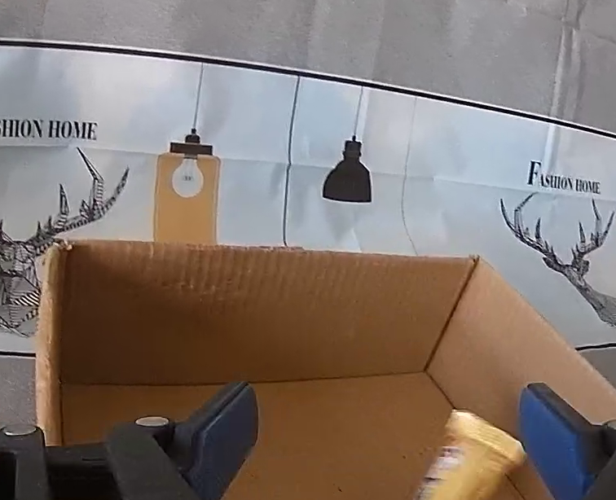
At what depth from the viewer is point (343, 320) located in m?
0.391

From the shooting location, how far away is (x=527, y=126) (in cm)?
68.0

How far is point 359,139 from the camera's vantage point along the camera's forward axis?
616 mm

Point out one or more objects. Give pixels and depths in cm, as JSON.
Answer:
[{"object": "printed cover sheet", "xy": [329, 159], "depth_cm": 60.9}]

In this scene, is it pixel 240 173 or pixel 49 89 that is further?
pixel 240 173

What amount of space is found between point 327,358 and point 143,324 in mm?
129

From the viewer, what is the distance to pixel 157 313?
34.3cm

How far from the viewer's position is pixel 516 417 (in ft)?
1.185

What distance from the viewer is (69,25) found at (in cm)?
48.4

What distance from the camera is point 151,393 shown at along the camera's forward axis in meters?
0.363

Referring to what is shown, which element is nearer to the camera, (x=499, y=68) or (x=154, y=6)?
(x=154, y=6)

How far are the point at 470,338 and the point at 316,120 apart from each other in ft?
0.939

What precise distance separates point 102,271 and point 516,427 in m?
0.268

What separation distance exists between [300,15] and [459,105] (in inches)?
8.20

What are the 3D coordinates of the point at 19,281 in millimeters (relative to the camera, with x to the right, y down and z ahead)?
(-240, 25, 460)

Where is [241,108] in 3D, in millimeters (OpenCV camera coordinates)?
(-65, -133, 562)

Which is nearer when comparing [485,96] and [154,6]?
[154,6]

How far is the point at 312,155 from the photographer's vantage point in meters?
0.602
